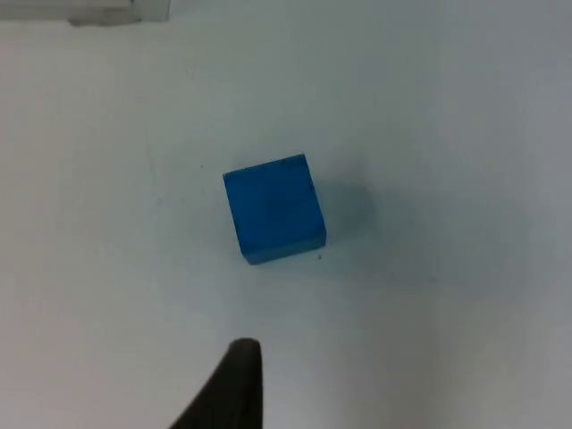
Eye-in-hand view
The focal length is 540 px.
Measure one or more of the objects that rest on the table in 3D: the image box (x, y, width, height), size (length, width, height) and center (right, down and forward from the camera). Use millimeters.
1. blue cube: [223, 155, 103, 110]; [51, 48, 49]; [-5, 1, 326] mm

